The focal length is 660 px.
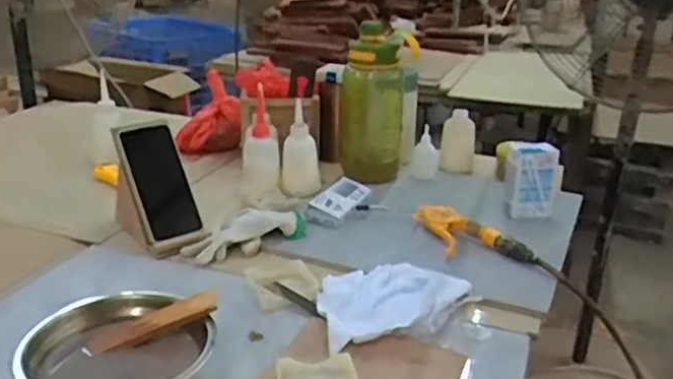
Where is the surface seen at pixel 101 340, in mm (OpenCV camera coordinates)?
(-228, 147, 641)

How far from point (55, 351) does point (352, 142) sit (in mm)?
693

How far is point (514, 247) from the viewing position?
895mm

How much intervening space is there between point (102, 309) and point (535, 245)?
0.716 metres

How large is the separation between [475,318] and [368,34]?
1.700ft

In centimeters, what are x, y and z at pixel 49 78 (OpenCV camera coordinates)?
(-116.4, -44.9, 267.2)

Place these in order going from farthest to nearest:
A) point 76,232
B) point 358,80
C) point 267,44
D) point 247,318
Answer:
1. point 267,44
2. point 358,80
3. point 76,232
4. point 247,318

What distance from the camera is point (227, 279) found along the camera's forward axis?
0.834m

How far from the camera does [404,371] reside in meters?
0.679

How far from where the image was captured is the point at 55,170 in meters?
1.243

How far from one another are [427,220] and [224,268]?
30.8cm

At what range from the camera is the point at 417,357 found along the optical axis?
698mm

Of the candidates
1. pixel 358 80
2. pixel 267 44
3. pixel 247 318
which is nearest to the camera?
pixel 247 318

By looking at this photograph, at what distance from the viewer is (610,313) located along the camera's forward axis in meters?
2.290

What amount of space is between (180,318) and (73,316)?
0.337 feet

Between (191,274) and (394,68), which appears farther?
(394,68)

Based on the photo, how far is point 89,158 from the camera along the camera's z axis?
1228 millimetres

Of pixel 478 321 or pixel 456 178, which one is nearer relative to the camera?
pixel 478 321

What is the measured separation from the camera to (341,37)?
235.9cm

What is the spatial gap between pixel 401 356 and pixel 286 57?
1753 millimetres

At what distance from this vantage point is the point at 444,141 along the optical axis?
1.331 m

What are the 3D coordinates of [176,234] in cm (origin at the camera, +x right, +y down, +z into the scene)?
(-23.1, 6.4, 94.9)

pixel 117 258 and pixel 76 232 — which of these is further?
pixel 76 232
